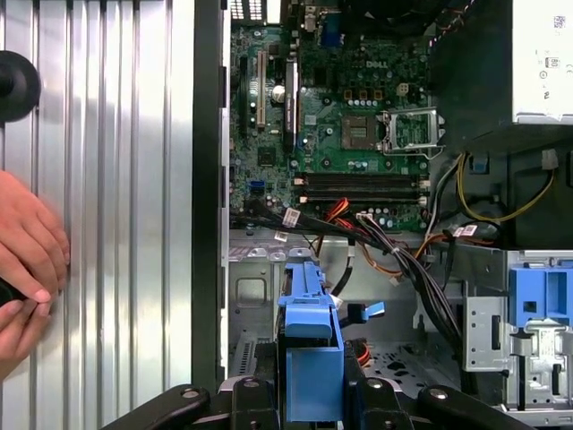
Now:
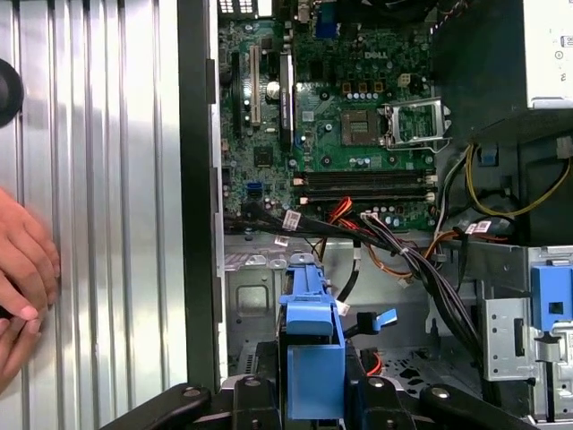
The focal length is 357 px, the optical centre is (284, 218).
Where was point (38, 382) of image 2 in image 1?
[45, 364]
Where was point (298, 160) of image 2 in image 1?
[299, 161]
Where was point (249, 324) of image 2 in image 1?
[247, 315]
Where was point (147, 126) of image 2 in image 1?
[157, 123]
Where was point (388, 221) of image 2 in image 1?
[382, 222]
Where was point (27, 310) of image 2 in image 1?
[40, 293]
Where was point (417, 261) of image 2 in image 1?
[407, 260]
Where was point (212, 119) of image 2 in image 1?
[223, 121]
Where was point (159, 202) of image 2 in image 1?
[166, 196]
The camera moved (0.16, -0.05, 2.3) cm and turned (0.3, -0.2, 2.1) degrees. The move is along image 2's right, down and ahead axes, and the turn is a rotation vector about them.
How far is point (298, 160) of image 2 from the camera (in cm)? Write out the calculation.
In image 1: (299, 161)
Lens distortion: small
With the camera's turn undone = (299, 161) rotated by (-0.3, 0.2, -2.1) degrees = (298, 162)
Parallax in y = 162 - 160 = 2 px, too small to triangulate
Estimated depth ≈ 39.9 cm
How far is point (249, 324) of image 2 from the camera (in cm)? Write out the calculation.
In image 1: (247, 315)
Lens distortion: small
With the camera's turn undone = (247, 315) rotated by (-0.3, 0.2, -2.1) degrees = (252, 318)
Parallax in y = 318 - 324 = -6 px, too small to triangulate
Estimated depth ≈ 40.7 cm
